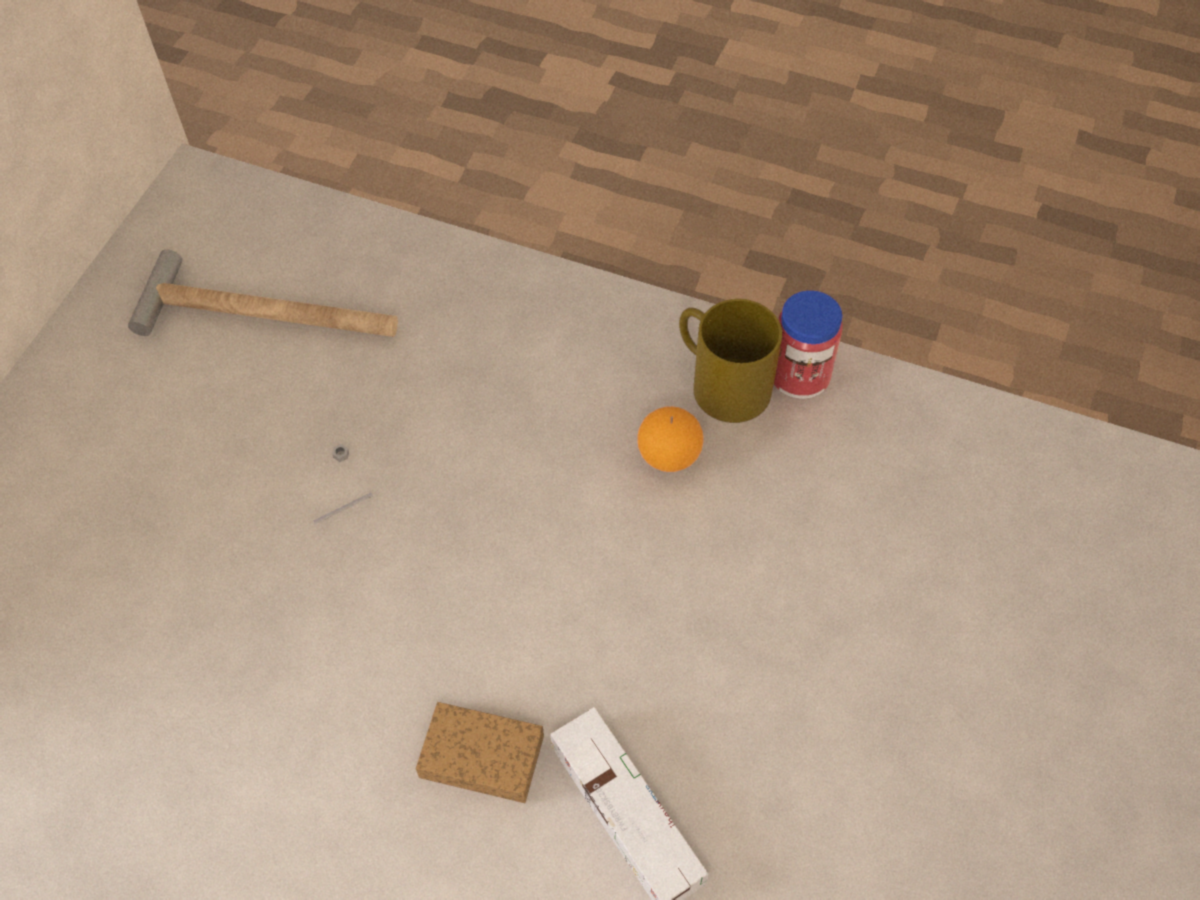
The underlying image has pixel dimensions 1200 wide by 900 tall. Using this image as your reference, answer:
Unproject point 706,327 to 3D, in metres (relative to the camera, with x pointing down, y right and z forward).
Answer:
(-0.133, 0.116, 1.490)

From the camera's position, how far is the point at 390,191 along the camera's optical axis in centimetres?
293.0

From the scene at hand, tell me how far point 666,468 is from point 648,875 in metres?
0.432

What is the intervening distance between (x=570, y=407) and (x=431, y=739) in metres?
0.420

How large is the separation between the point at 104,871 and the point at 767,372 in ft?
2.685

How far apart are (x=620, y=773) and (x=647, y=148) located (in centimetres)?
196.6

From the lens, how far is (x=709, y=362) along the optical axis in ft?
4.769

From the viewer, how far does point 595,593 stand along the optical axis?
4.648ft

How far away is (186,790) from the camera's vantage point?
4.298 ft

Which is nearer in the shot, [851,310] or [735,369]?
[735,369]

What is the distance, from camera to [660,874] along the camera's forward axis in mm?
1227

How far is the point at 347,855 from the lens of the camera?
50.24 inches

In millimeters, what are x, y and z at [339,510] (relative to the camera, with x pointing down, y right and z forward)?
(65, -279, 1467)

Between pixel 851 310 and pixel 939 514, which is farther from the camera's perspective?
pixel 851 310

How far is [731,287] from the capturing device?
9.135ft

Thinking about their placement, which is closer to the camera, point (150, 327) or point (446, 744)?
point (446, 744)

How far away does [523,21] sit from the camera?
320.8 cm
